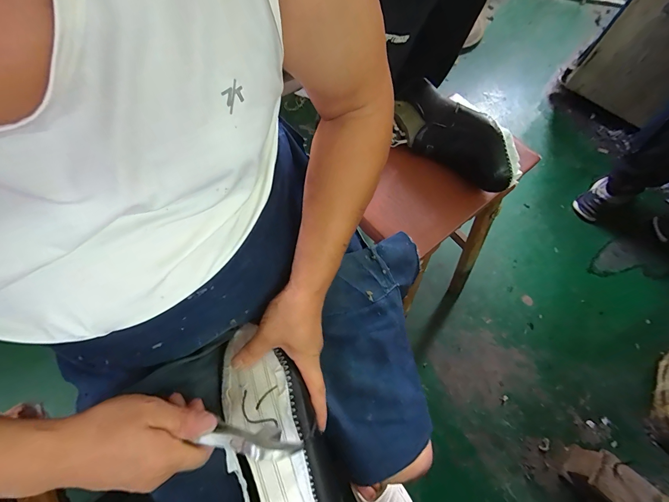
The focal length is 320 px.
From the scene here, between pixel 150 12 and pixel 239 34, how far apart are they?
47 millimetres

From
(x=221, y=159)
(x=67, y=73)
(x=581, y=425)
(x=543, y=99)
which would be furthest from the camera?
(x=543, y=99)

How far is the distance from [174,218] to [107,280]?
6.8cm

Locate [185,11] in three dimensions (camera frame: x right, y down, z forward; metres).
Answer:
(-0.075, -0.121, 0.162)

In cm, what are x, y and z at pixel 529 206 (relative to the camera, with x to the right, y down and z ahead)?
(72.7, -16.5, 120.0)

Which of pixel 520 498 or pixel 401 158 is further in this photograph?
pixel 520 498

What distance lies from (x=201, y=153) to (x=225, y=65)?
5.6 cm

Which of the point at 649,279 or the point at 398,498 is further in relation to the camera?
the point at 649,279

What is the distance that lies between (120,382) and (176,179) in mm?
277

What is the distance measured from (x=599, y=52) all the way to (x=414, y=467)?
1536 millimetres

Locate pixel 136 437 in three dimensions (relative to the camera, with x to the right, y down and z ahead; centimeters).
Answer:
(-16.4, 15.4, 26.5)

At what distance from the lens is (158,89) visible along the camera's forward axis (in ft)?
0.569

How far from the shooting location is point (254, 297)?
1.150 ft

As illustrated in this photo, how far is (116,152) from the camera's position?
7.17 inches

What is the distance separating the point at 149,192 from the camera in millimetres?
210

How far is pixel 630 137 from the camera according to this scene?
1.230 meters

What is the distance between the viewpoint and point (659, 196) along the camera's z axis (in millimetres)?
1216

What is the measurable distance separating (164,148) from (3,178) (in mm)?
80

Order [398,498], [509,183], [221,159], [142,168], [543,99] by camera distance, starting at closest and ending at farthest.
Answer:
1. [142,168]
2. [221,159]
3. [509,183]
4. [398,498]
5. [543,99]

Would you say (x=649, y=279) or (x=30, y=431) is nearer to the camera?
(x=30, y=431)

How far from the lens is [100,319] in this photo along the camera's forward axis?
25.7cm

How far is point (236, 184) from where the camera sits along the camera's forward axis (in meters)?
0.250

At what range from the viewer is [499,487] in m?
0.840
